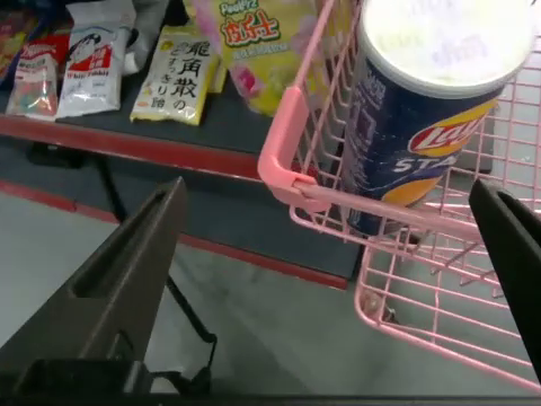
Query: Compare the depth of the surface at 246,329 and the surface at 408,365. Which is farther?
Result: the surface at 246,329
Query: Which of the surface at 3,148 or the surface at 393,157 is the shorter distance from the camera?
Result: the surface at 393,157
Query: what depth is the surface at 352,342 at
I need it in inches.
Result: 33.1 inches
Query: which is deeper the surface at 140,31 or the surface at 455,332
Result: the surface at 455,332
Query: How far is the surface at 393,157 located from the surface at 140,31? I need it in inches.
Result: 24.8 inches
